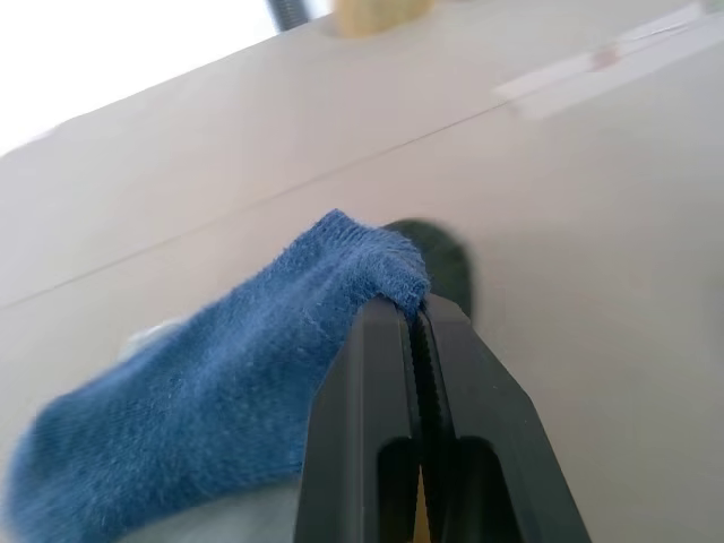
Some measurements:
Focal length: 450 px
The distance of the spot at pixel [487, 361] from the blue sock at [216, 386] is about 8.4 centimetres.
The estimated depth of the spot at pixel [487, 361] from the camera is 7.0 centimetres.
The blue sock at [216, 386] has a depth from the camera of 12.6 centimetres.
From where the picture was taken, the spot at pixel [136, 290] is about 27.5 centimetres away.
The distance from the camera to the spot at pixel [61, 269] comes out to 32.8 centimetres.
Looking through the camera, the spot at pixel [120, 393] is about 15.6 centimetres away.
The camera sees the spot at pixel [240, 386] at a depth of 12.0 centimetres.
Seen from the camera, the spot at pixel [188, 260] lies at a depth of 28.0 centimetres.
